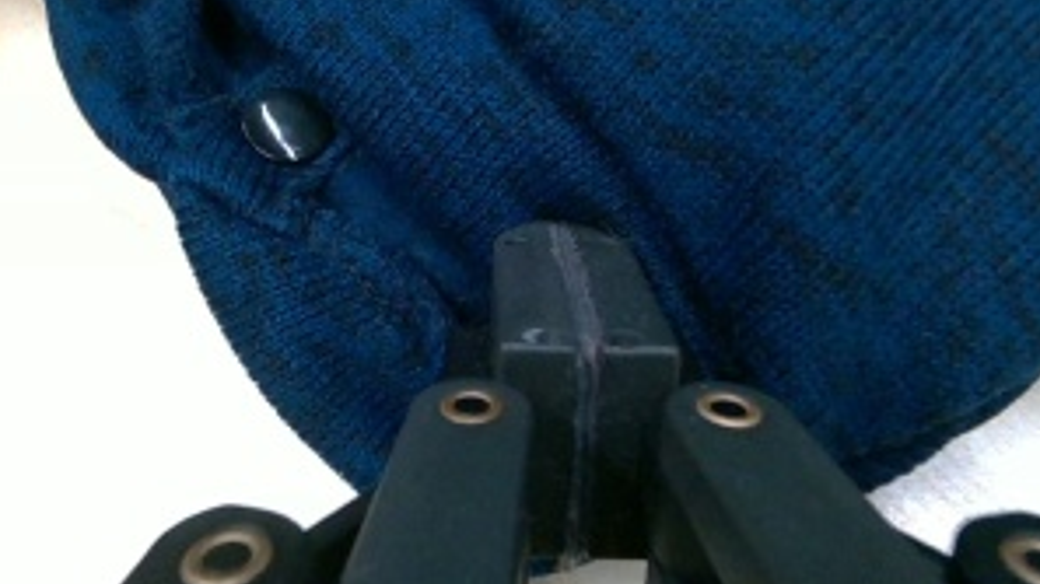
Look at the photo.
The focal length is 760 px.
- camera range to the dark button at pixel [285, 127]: 9.8 centimeters
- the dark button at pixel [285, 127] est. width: 1.1 centimeters
